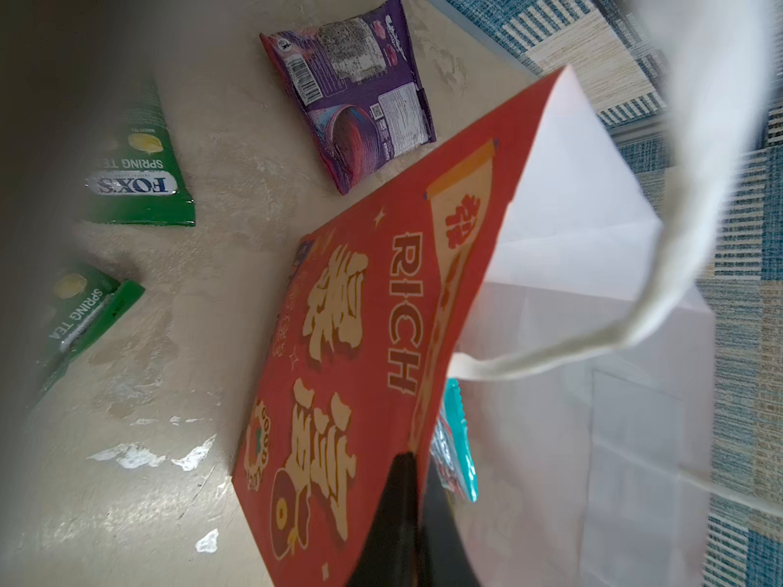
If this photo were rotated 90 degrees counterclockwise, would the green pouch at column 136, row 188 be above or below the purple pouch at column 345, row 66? below
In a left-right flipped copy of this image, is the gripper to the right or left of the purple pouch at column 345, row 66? left
